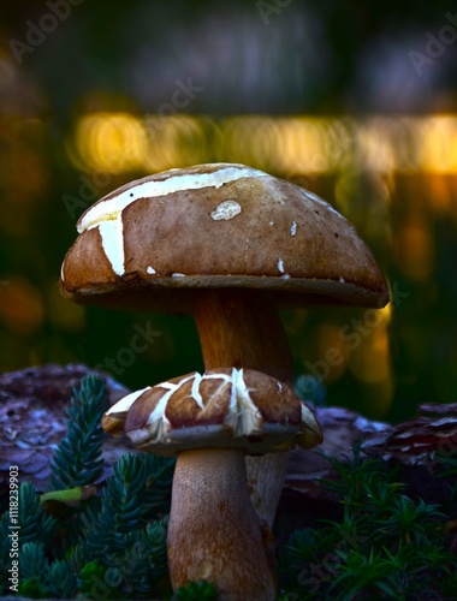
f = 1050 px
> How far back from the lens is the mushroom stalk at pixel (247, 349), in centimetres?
31.1 cm
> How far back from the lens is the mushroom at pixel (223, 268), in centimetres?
26.9 cm
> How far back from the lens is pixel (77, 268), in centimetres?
29.2 cm
